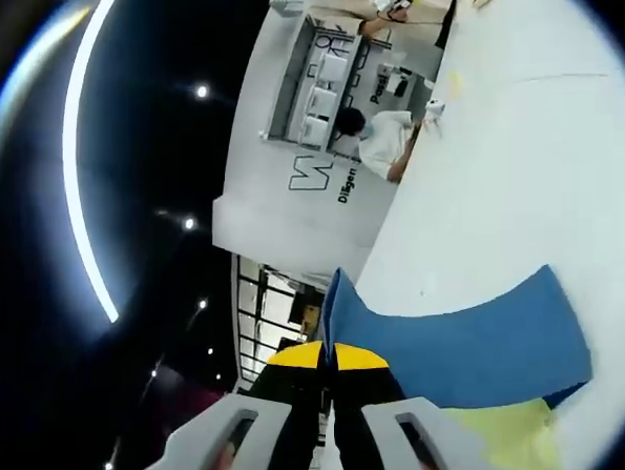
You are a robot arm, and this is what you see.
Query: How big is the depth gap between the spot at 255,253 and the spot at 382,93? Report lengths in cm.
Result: 104cm
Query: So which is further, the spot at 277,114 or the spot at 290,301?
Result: the spot at 290,301
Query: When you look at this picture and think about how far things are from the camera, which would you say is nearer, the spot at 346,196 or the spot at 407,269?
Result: the spot at 407,269
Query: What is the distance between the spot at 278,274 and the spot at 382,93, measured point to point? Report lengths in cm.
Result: 259cm
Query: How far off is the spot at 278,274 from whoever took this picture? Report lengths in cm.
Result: 290cm
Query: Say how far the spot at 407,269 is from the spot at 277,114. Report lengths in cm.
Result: 202cm
